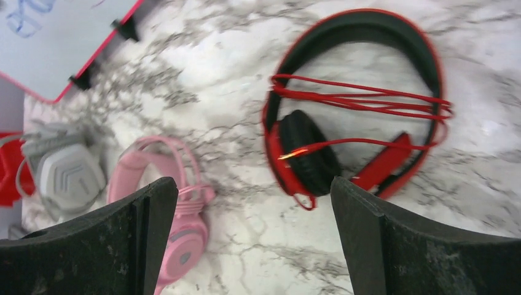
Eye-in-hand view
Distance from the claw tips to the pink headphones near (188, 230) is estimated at 23 cm.
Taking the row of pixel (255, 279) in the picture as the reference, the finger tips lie above it.
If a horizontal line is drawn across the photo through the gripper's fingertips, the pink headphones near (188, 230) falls below it.
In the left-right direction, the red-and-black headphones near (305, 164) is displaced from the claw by 4 cm right.
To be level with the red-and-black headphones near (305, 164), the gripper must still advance 6 cm.
